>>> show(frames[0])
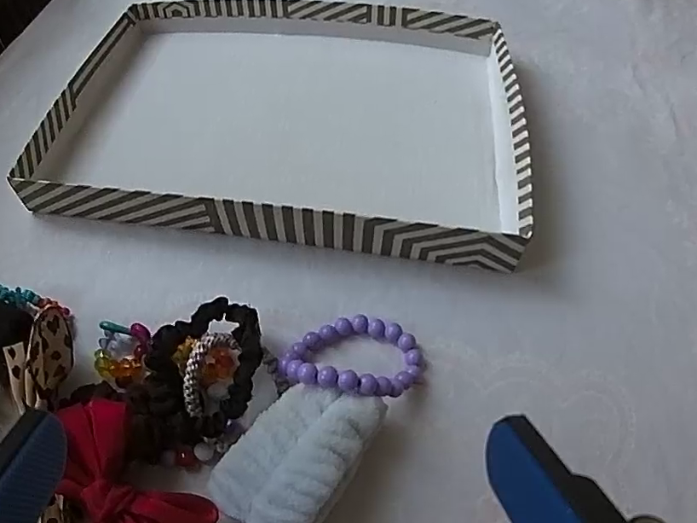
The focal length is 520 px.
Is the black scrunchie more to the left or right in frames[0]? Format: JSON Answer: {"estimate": "left"}
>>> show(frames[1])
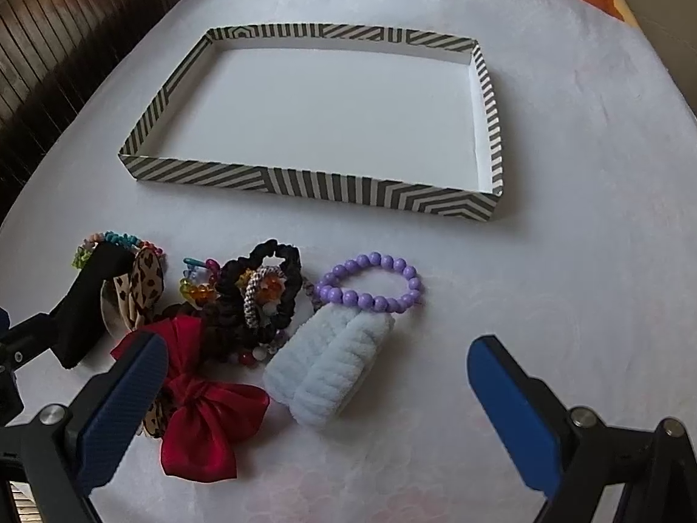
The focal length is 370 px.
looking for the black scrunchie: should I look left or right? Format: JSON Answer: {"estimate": "left"}
